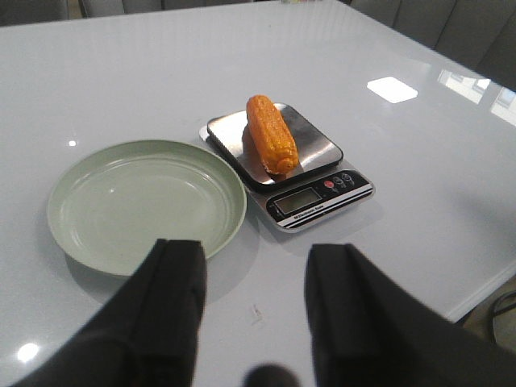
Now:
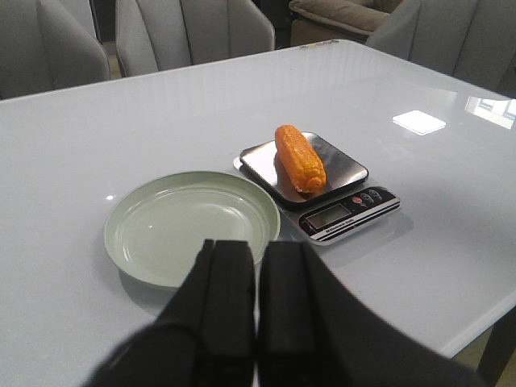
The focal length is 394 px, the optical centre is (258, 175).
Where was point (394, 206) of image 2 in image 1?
[367, 193]
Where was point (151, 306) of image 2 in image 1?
[99, 294]
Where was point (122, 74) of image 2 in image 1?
[82, 11]
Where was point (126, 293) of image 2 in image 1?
[71, 278]
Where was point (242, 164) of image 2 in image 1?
[209, 134]
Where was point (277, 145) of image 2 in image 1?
[248, 117]
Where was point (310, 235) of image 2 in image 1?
[276, 221]
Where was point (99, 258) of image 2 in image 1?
[42, 236]
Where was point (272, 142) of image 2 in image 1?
[243, 112]
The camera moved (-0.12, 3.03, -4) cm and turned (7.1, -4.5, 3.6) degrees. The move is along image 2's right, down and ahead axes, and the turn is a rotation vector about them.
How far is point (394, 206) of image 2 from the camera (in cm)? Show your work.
Same point in image 1: (367, 193)
Lens distortion: small
Corrected for the turn = (367, 193) rotated by (-7.1, 4.5, -3.6) degrees = (405, 235)
Disparity in y = 235 - 206 = 29 px
Pixels from centre = 235 - 175 = 60 px
Depth = (focal length × move down - pixels from centre × move ahead) / disparity = (394 × 3.03 - 60 × (-4)) / 29 = (1193.82 - (-240)) / 29 = 1433.82 / 29 = 49.4 cm
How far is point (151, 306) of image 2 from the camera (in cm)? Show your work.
Same point in image 1: (99, 294)
Lens distortion: small
Corrected for the turn = (99, 294) rotated by (-7.1, 4.5, -3.6) degrees = (137, 355)
Disparity in y = 355 - 306 = 49 px
Pixels from centre = 355 - 175 = 180 px
Depth = (focal length × move down - pixels from centre × move ahead) / disparity = (394 × 3.03 - 180 × (-4)) / 49 = (1193.82 - (-720)) / 49 = 1913.82 / 49 = 39.1 cm
